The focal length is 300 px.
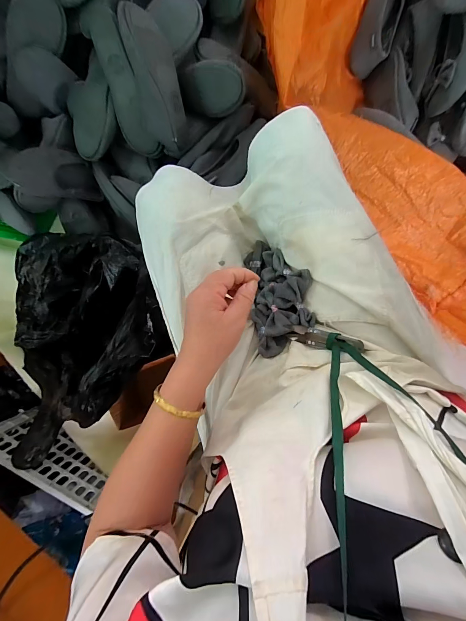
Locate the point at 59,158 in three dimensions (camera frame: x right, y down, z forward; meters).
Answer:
(-0.392, -0.348, 0.678)

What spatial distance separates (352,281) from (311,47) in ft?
2.04

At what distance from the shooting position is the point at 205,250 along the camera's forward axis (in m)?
0.42

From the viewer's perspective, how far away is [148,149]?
2.198 feet

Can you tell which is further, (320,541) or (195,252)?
(195,252)

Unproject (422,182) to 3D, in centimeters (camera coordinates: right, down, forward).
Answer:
(37.8, -25.6, 58.7)

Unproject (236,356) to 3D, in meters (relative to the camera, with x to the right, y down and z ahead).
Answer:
(0.005, 0.064, 0.426)

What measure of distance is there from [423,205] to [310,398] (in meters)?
0.54

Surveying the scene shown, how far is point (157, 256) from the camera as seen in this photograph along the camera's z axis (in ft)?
1.41

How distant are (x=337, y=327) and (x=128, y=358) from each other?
35.6 centimetres

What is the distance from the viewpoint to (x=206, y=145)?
669 mm

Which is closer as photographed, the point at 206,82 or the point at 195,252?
the point at 195,252

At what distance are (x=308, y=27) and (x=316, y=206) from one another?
571mm

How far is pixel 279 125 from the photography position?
411 millimetres

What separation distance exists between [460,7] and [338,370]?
0.80 meters

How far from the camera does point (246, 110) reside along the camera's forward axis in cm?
66.7

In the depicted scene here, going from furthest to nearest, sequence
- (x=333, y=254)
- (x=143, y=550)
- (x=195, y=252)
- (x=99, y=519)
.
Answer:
(x=195, y=252) > (x=333, y=254) > (x=99, y=519) > (x=143, y=550)

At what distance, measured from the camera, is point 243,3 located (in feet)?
2.15

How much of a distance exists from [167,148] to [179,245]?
0.38 m

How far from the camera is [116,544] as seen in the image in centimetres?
27.1

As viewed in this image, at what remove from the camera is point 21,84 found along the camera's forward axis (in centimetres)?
63.9

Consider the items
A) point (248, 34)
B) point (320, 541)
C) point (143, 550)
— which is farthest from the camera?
point (248, 34)

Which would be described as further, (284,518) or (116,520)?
(116,520)
